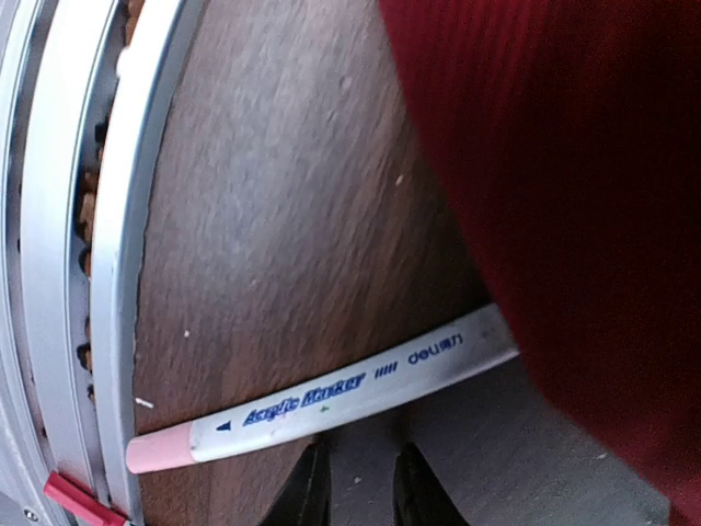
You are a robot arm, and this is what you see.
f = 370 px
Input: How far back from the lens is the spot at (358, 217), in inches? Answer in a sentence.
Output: The spot at (358, 217) has a depth from the camera of 3.0 inches.
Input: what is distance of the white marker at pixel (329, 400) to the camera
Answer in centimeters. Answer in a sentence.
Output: Measured from the camera, the white marker at pixel (329, 400) is 8.1 centimeters away.
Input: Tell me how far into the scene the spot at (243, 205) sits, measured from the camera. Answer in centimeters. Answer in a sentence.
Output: In camera coordinates, the spot at (243, 205) has a depth of 7.5 centimeters.
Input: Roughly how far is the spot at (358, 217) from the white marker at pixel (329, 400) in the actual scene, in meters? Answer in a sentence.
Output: The distance from the spot at (358, 217) to the white marker at pixel (329, 400) is 0.042 meters.
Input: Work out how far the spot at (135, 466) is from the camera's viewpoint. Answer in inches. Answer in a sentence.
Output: Measured from the camera, the spot at (135, 466) is 3.7 inches away.
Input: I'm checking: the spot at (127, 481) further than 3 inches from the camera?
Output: yes
